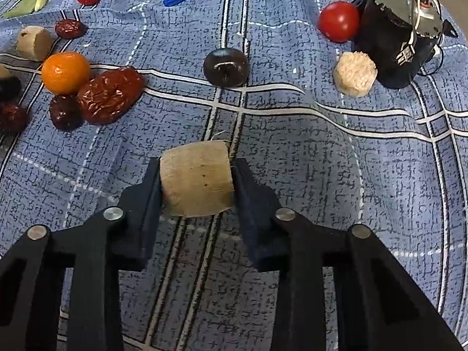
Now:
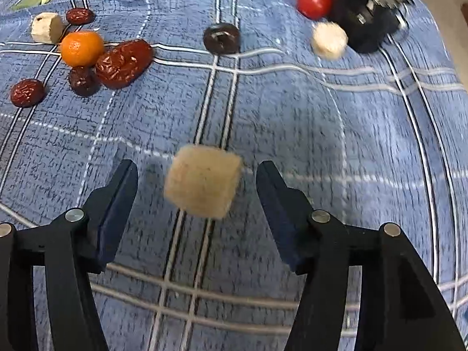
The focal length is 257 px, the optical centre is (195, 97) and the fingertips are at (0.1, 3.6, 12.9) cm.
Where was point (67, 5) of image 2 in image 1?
[57, 15]
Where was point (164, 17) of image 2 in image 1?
[162, 34]
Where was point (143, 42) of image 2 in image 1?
[131, 70]
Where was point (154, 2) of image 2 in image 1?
[150, 15]
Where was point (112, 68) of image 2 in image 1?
[93, 104]
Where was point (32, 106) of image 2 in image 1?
[15, 135]
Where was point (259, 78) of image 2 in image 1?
[268, 121]
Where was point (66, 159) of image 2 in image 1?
[46, 203]
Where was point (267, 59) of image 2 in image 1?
[279, 98]
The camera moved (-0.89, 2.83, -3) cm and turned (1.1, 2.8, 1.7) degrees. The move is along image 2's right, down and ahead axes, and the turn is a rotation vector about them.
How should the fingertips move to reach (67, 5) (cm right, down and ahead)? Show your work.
Match in image 1: (57, 15)
Lens distortion: large, but it has little effect on this depth
Corrected for the turn = (57, 15) rotated by (-1.1, -2.8, -1.7) degrees = (39, 23)
Disparity in x = 39 − 67 = -28 px
Pixels from centre = 39 − 195 = -156 px
Depth = (focal length × move right − pixels from centre × move ahead) / disparity = (257 × (-0.89) − (-156) × (-3)) / (-28) = (-228.73 − 468) / (-28) = -696.73 / (-28) = 24.9 cm
Right of the camera ≈ -14.4 cm
Down from the camera ≈ -10.4 cm
Offset = (right, down, depth) − fingertips = (-14.4, -10.4, 24.9) − (0.1, 3.6, 12.9) = (-14.5, -14.0, 12.0) cm
Is that point where the fingertips would close? no
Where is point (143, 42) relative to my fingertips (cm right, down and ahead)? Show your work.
Match in image 1: (131, 70)
Lens distortion: small
Corrected for the turn = (131, 70) rotated by (-1.1, -2.8, -1.7) degrees = (117, 77)
Disparity in y = 77 − 42 = 35 px
Pixels from centre = 77 − 97 = -20 px
Depth = (focal length × move down − pixels from centre × move ahead) / disparity = (257 × 2.83 − (-20) × (-3)) / 35 = (727.31 − 60) / 35 = 667.31 / 35 = 19.1 cm
Right of the camera ≈ -4.0 cm
Down from the camera ≈ -4.2 cm
Offset = (right, down, depth) − fingertips = (-4.0, -4.2, 19.1) − (0.1, 3.6, 12.9) = (-4.1, -7.8, 6.2) cm
Is that point where the fingertips would close? no
